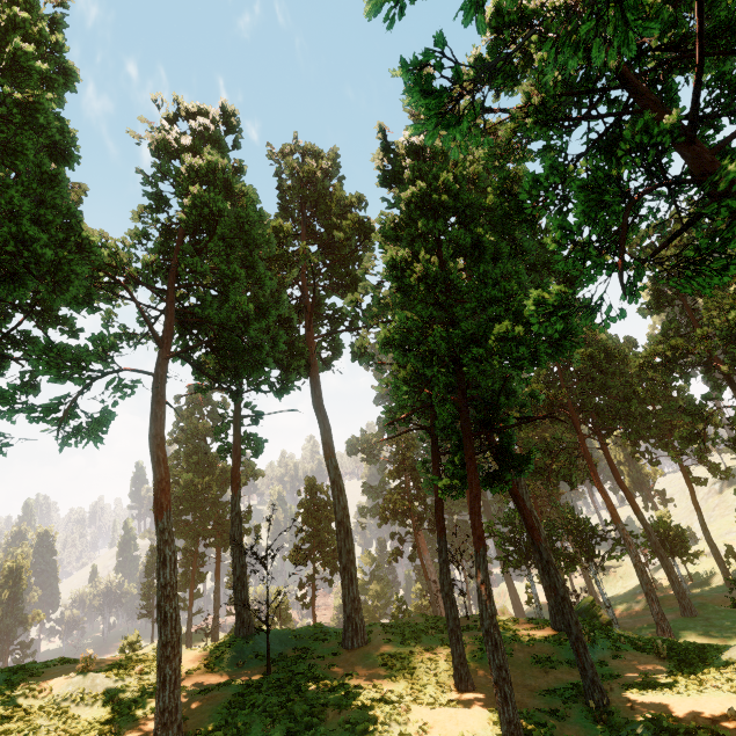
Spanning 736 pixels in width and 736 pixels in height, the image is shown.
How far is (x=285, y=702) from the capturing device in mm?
14408

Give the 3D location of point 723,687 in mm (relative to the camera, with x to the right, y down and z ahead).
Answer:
(12923, 11588, 13469)

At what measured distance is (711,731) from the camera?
34.4 feet

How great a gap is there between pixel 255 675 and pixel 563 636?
54.2 feet

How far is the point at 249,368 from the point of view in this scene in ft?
60.7

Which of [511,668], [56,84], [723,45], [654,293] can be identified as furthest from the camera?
[654,293]

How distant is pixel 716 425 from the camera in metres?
42.2

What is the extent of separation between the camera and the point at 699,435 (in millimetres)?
32891

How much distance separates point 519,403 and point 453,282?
11.3 meters

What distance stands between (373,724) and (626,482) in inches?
3054

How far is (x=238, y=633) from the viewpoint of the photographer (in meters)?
20.6

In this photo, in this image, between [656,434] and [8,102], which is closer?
[8,102]

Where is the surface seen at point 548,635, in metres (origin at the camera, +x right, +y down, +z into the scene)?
(10.24, 15.10, 20.99)

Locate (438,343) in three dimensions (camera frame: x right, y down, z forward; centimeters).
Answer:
(242, -85, 1266)

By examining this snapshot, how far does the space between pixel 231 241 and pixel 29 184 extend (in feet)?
25.3

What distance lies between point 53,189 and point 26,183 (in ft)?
2.60

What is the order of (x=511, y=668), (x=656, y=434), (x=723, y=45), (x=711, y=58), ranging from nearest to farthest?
1. (x=723, y=45)
2. (x=711, y=58)
3. (x=511, y=668)
4. (x=656, y=434)

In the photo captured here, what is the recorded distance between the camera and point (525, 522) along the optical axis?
1682cm

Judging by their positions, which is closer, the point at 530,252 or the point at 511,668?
the point at 530,252

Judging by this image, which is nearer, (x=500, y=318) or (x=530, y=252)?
(x=500, y=318)

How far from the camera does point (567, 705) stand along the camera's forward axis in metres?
14.6

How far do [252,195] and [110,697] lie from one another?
2260 centimetres

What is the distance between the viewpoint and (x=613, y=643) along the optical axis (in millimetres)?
20112
